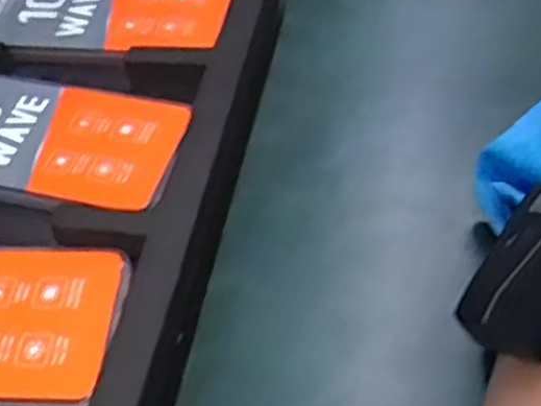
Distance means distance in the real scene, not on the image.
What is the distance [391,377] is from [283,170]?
129 mm

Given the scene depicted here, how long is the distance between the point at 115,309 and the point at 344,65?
0.772ft

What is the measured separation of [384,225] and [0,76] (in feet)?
0.77

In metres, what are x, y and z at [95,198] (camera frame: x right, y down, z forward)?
(-0.087, -0.002, 0.408)

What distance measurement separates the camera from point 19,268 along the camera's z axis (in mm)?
386

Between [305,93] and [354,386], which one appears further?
[305,93]

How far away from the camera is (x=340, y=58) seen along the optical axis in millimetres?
527

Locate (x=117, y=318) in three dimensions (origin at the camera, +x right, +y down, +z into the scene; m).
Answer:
(-0.069, 0.052, 0.368)

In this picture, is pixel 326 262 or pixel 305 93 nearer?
pixel 326 262

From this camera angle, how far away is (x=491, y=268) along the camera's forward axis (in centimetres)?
32.1

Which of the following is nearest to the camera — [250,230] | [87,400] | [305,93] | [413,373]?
[87,400]

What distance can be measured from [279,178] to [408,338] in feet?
0.37

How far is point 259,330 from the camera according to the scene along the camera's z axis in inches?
15.40

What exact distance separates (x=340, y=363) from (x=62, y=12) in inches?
11.11

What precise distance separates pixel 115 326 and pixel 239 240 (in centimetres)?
8.2

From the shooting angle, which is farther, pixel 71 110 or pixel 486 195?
pixel 71 110

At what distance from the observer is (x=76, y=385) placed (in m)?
0.35

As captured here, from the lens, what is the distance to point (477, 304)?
1.039 ft

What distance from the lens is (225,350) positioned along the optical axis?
38.7 cm

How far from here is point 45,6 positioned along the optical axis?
511mm

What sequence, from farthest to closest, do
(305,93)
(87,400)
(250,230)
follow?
(305,93) > (250,230) > (87,400)

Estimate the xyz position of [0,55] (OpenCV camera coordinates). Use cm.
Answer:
(-16.2, -8.8, 48.5)

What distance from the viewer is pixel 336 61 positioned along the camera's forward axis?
0.53 m
